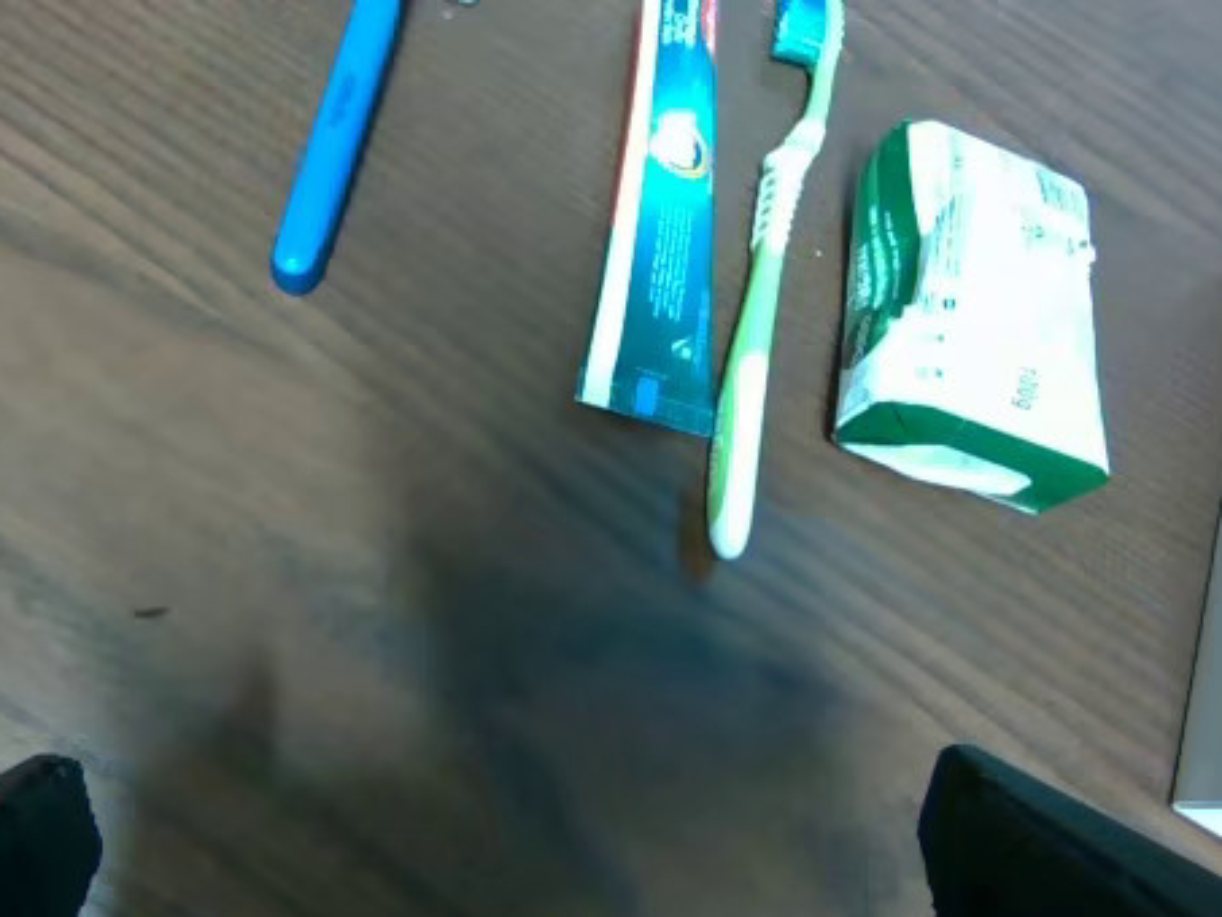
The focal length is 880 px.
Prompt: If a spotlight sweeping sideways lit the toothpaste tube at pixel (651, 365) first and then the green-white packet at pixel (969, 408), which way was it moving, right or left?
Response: right

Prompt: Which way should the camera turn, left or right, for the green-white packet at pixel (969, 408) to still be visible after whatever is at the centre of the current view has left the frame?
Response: right

